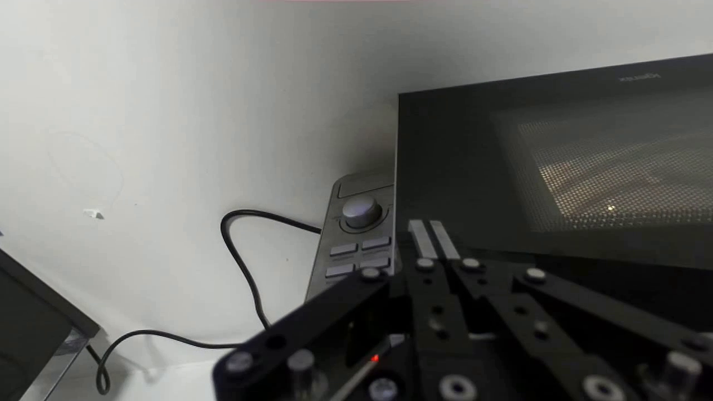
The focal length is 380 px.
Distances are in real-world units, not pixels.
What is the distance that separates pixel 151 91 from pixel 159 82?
0.014m

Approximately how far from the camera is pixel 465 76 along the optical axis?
0.331 meters

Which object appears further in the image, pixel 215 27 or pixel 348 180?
pixel 348 180

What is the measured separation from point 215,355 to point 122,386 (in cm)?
21.8

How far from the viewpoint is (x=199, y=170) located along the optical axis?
426mm

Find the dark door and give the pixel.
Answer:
(451, 161)

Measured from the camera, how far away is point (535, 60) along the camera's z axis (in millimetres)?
319

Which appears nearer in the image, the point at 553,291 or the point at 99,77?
the point at 553,291

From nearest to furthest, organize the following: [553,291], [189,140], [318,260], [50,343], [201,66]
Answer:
[553,291] → [318,260] → [201,66] → [189,140] → [50,343]

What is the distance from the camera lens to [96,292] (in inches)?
23.35

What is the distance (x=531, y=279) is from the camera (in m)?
0.116

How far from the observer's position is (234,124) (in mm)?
385

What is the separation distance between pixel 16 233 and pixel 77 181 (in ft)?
0.556

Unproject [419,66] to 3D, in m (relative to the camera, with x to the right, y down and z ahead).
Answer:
(0.060, -0.116, 0.331)

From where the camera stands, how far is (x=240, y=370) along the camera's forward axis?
0.081 metres

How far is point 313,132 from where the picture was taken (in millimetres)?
380

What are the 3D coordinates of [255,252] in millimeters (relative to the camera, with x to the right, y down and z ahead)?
(-124, 68, 498)

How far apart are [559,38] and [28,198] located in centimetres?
61.5
